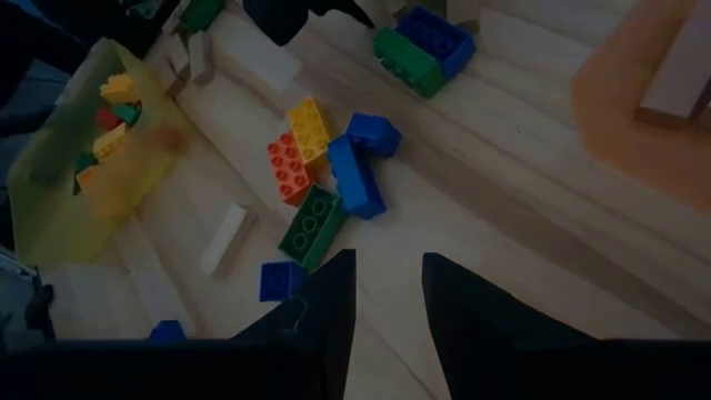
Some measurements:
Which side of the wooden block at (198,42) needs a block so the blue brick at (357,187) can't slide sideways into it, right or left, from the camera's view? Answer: Right
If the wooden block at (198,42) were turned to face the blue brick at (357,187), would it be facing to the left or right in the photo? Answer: Right
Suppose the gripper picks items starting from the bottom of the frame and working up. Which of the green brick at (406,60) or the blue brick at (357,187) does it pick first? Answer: The blue brick
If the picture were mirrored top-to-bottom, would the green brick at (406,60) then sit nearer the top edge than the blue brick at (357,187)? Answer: No
